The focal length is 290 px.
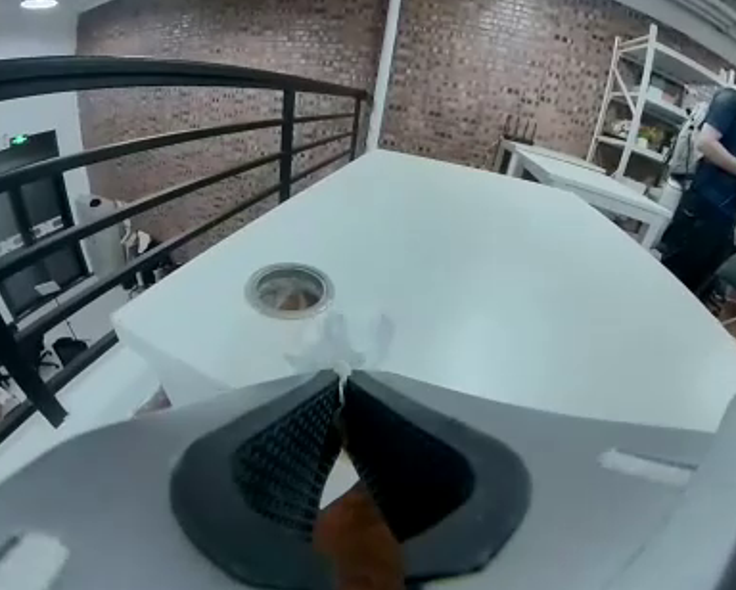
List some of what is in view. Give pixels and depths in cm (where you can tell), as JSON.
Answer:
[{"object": "table", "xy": [537, 305], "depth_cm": 25.6}, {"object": "person", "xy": [725, 161]}, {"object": "tissue", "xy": [340, 338]}]

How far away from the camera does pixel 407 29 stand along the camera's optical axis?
2.111 m

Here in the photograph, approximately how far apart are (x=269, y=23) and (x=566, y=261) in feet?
11.993

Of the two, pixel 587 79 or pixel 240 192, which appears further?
pixel 240 192

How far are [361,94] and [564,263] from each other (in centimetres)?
272.2

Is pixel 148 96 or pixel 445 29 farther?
pixel 148 96

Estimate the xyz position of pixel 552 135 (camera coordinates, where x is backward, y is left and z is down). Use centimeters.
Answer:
(-243.8, -193.2, -154.0)

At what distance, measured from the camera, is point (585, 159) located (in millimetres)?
2497

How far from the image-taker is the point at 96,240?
4.255 metres

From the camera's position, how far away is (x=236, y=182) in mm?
3418

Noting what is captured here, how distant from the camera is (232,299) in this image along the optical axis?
0.666 feet

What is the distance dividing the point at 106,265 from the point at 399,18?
6.505 m

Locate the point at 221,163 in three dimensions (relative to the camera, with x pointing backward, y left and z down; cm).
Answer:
(-325.6, 191.5, -166.3)

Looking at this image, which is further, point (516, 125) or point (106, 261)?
point (106, 261)

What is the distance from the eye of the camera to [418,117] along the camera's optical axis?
8.530ft

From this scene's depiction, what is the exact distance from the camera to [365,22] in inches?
82.94

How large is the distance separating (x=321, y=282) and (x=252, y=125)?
1150 millimetres

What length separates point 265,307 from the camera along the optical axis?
0.201 meters
